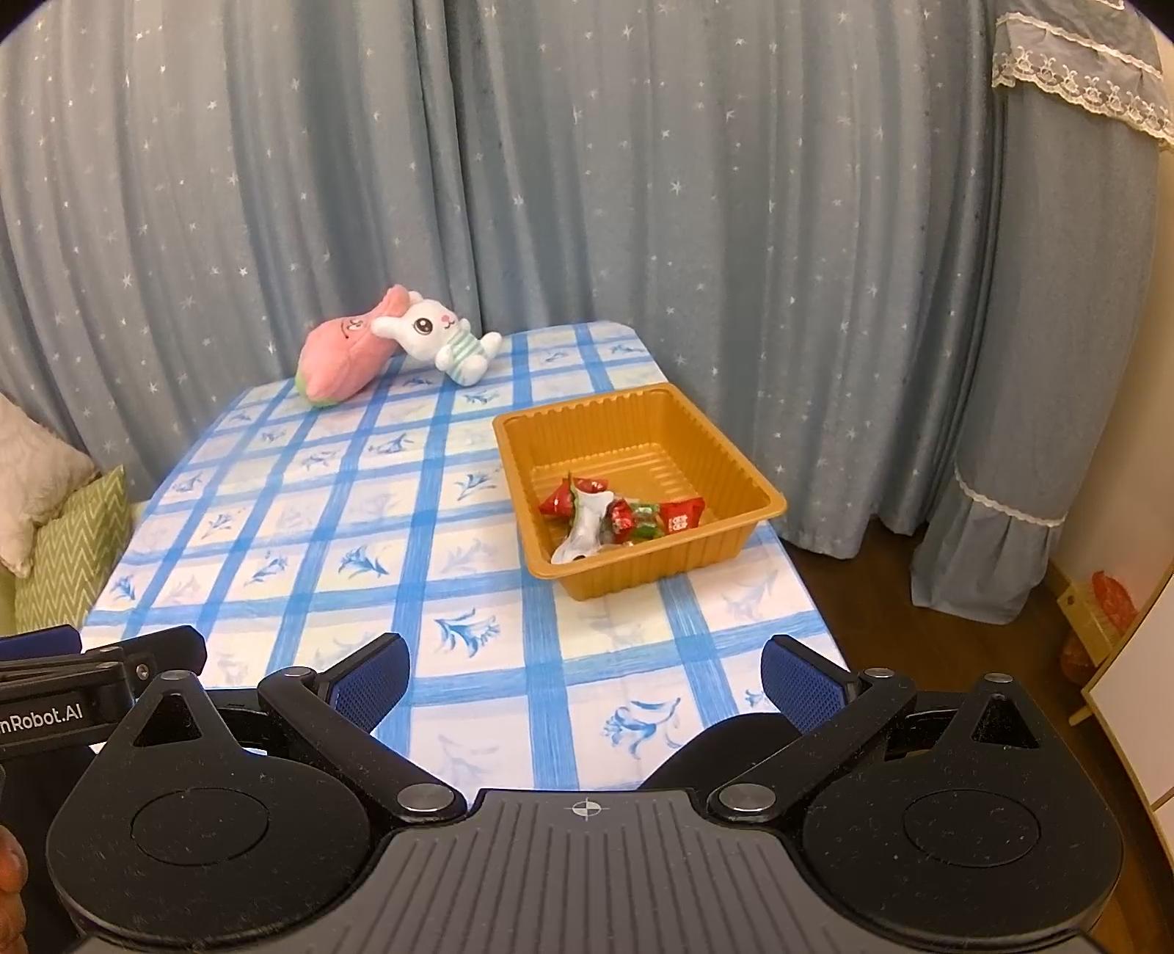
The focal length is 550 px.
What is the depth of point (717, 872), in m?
0.045
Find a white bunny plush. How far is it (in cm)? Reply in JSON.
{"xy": [430, 332], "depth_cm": 75.9}
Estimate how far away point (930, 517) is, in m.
1.438
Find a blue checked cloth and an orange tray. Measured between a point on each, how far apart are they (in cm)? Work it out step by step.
Blue checked cloth: pixel (303, 531), depth ≈ 57.0 cm
Orange tray: pixel (650, 442), depth ≈ 64.1 cm
Difference across the image ≈ 41.0 cm
Depth difference = 64.1 − 57.0 = 7.1 cm
Total distance = √(difference across the image² + depth difference²) = √(41.0² + 7.1²) = 41.6 cm
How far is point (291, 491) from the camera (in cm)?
63.8
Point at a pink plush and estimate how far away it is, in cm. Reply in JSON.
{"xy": [340, 359], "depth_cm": 76.7}
